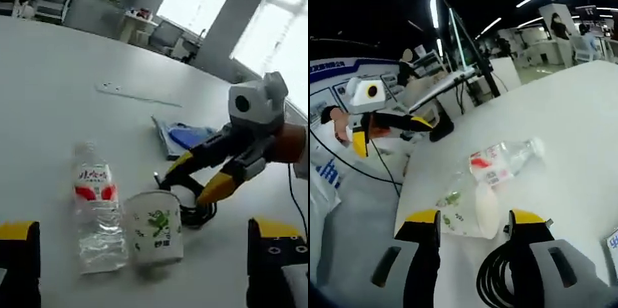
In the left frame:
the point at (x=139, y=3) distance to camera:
14 feet
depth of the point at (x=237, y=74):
9 feet
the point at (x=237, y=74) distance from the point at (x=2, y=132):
10 feet
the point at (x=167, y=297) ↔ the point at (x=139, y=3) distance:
19 feet
